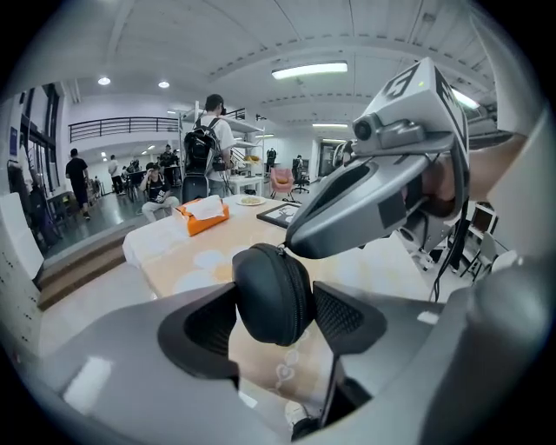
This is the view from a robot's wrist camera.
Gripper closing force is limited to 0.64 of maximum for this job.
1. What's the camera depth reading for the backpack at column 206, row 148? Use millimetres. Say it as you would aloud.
one thousand seventy-one millimetres
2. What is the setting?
A large indoor workspace
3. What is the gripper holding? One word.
Case
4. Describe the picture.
A gripper holds a small black zipped case over a table with an orange package on it, while another gripper reaches in from the right and people stand and sit in the large room behind.
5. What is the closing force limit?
0.64 of maximum
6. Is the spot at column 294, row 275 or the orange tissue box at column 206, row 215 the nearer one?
the spot at column 294, row 275
